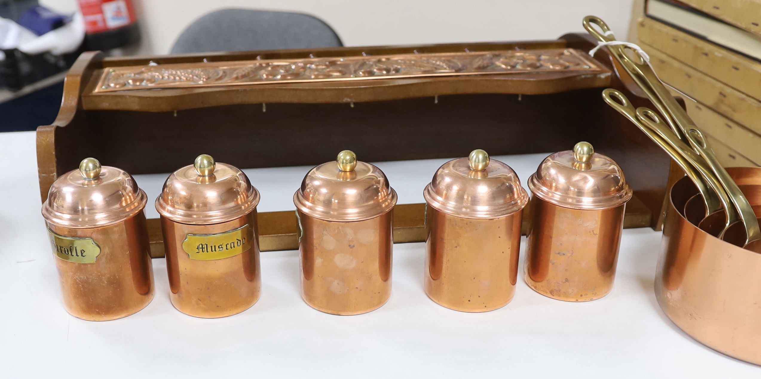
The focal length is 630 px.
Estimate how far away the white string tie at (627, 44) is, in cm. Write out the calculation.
Edge pixels: (588, 52), (649, 58)
Actual size ≈ 7.9 cm
Size in pixels = √((649 - 588)² + (58 - 52)²) = 61 px
Distance from the camera = focal length · actual size / size in pixels = 630 · 7.9 / 61 = 81.6 cm
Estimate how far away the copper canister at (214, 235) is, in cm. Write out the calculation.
Edge pixels: (206, 154), (208, 317)
Actual size ≈ 17.0 cm
Size in pixels = √((208 - 206)² + (317 - 154)²) = 163 px
Distance from the camera = focal length · actual size / size in pixels = 630 · 17.0 / 163 = 65.7 cm
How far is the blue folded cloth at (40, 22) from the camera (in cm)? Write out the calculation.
Edge pixels: (16, 21), (71, 18)
Actual size ≈ 17.1 cm
Size in pixels = √((71 - 16)² + (21 - 18)²) = 55 px
Distance from the camera = focal length · actual size / size in pixels = 630 · 17.1 / 55 = 195.9 cm
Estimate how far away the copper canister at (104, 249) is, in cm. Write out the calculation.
Edge pixels: (85, 158), (124, 317)
Actual size ≈ 16.8 cm
Size in pixels = √((124 - 85)² + (317 - 158)²) = 164 px
Distance from the camera = focal length · actual size / size in pixels = 630 · 16.8 / 164 = 64.5 cm
